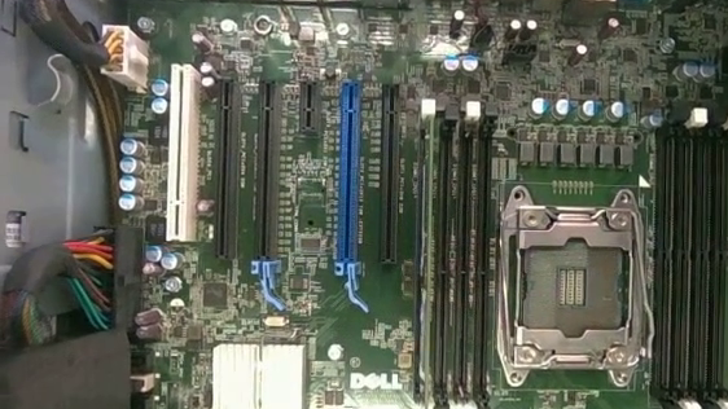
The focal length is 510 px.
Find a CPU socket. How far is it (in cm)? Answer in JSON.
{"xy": [574, 308], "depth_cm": 26.5}
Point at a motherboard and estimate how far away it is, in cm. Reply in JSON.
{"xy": [459, 207], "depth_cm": 26.4}
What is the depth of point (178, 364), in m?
0.260
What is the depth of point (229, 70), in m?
0.262
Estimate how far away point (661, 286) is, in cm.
26.7
